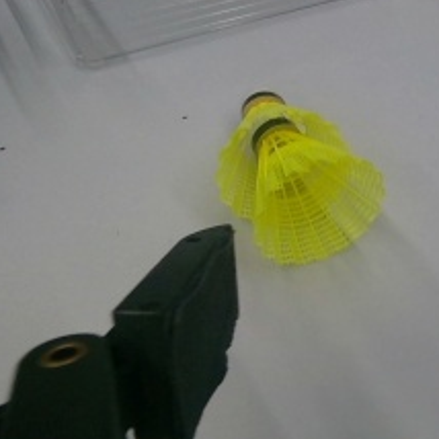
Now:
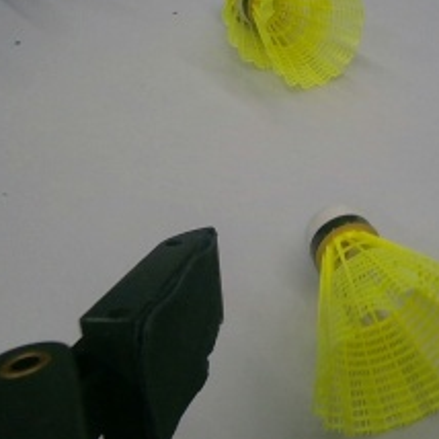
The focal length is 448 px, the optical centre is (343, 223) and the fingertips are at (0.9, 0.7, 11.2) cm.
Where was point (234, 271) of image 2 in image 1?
out of view
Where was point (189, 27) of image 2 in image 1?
[194, 142]
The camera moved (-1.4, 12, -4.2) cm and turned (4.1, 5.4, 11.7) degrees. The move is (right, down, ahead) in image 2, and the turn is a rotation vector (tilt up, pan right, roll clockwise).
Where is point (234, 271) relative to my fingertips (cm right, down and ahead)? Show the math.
Match in image 1: out of view, so can't triangulate
Depth ≈ 18.0 cm
Right of the camera = (x − centre x) × depth ÷ focal length = (234 − 343) × 18.0 ÷ 448 = -4.4 cm
Down from the camera = (y − centre y) × depth ÷ focal length = (271 − 223) × 18.0 ÷ 448 = 1.9 cm
Offset = (right, down, depth) − fingertips = (-4.4, 1.9, 18.0) − (0.9, 0.7, 11.2) = (-5.3, 1.2, 6.8) cm
Would closing now pinch that exact spot? no
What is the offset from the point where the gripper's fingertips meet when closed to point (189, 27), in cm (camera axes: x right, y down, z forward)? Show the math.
Match in image 1: (194, 142)
Lens distortion: small
With the camera's turn undone = (194, 142) rotated by (-4.1, -5.4, -11.7) degrees = (136, 209)
Disparity in y = 209 − 27 = 182 px
Pixels from centre = 209 − 223 = -14 px
Depth = (focal length × move down − pixels from centre × move ahead) ÷ disparity = (448 × 12 − (-14) × (-4.2)) ÷ 182 = (5376 − 58.8) ÷ 182 = 5317.2 ÷ 182 = 29.2 cm
Right of the camera = (x − centre x) × depth ÷ focal length = (189 − 343) × 29.2 ÷ 448 = -10.0 cm
Down from the camera = (y − centre y) × depth ÷ focal length = (27 − 223) × 29.2 ÷ 448 = -12.8 cm
Offset = (right, down, depth) − fingertips = (-10.0, -12.8, 29.2) − (0.9, 0.7, 11.2) = (-10.9, -13.5, 18.0) cm
Would closing now pinch that exact spot? no
